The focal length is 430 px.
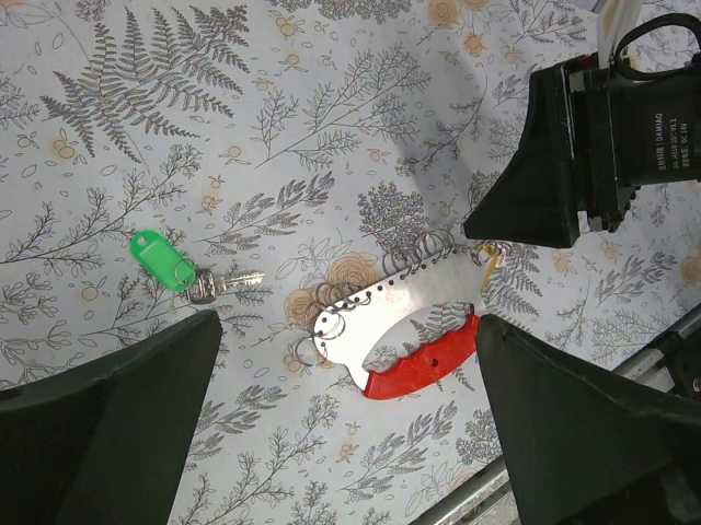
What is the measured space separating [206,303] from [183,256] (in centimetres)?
3.6

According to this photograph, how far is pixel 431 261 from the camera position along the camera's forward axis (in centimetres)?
34.0

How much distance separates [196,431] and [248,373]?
49mm

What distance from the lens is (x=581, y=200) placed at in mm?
250

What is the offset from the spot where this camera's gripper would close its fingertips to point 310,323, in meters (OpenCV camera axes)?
(-0.027, 0.021, 0.159)

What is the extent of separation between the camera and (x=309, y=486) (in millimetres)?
297

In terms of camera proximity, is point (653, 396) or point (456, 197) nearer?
point (653, 396)

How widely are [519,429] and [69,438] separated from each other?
103 mm

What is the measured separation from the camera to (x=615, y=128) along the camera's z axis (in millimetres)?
220

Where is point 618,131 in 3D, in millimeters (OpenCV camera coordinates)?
(140, -72, 223)

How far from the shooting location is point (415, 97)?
13.84 inches

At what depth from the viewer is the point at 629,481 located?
2.68 inches

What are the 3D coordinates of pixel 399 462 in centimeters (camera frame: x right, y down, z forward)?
(3.4, 14.5, 31.7)

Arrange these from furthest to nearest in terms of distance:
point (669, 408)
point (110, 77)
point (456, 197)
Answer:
point (456, 197) > point (110, 77) > point (669, 408)

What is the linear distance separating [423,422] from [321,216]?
17.6 cm

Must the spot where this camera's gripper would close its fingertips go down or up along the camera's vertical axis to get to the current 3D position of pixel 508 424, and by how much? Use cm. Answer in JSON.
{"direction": "down", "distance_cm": 2.6}

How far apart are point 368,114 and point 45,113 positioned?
223 millimetres

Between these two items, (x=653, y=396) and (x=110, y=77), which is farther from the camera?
(x=110, y=77)

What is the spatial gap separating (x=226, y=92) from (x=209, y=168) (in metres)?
0.06

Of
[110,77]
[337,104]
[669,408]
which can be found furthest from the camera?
[337,104]

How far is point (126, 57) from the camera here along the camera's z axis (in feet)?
0.95

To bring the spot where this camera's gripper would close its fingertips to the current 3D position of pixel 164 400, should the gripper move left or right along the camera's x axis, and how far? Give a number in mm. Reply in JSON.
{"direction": "left", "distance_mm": 45}

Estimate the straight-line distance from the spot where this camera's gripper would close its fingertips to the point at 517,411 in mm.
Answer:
63

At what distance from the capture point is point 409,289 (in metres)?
0.33

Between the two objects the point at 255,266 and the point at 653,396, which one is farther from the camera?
the point at 255,266

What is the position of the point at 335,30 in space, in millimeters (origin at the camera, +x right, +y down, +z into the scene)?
(-14, -190, 337)

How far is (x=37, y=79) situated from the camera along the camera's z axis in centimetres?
27.4
